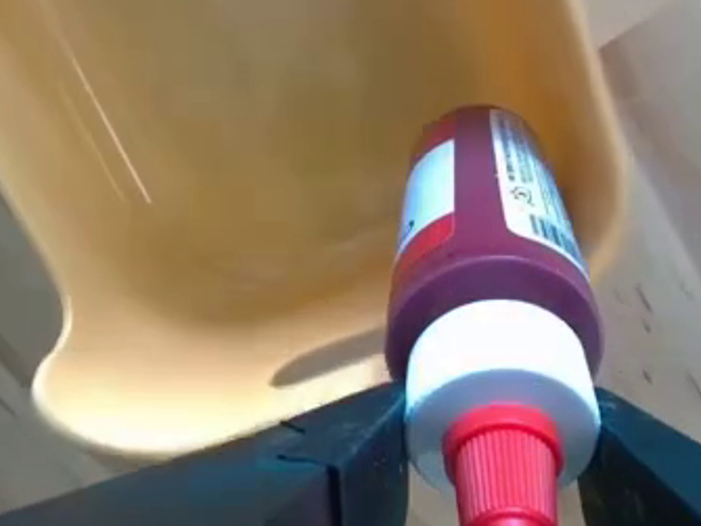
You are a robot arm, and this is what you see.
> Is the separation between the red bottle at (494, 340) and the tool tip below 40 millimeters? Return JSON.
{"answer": true}
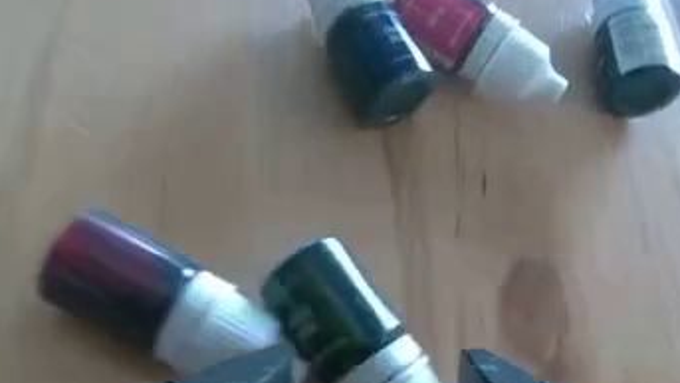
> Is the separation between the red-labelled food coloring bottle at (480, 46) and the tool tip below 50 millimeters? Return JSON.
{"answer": false}
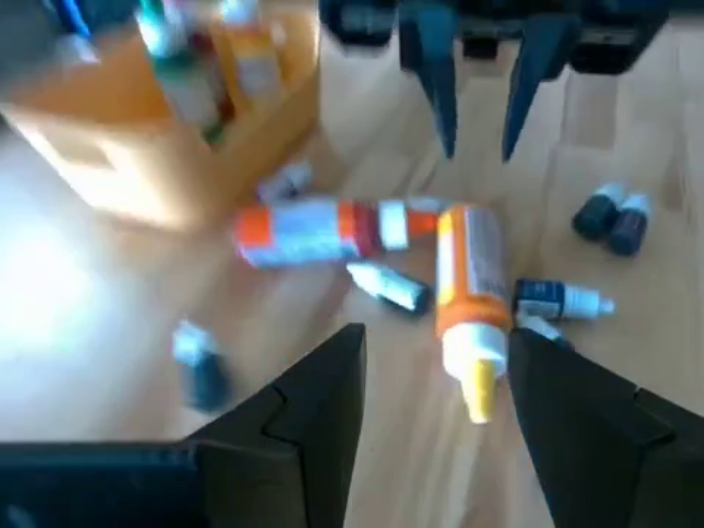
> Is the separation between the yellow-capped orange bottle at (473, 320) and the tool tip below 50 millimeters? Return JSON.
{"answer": false}
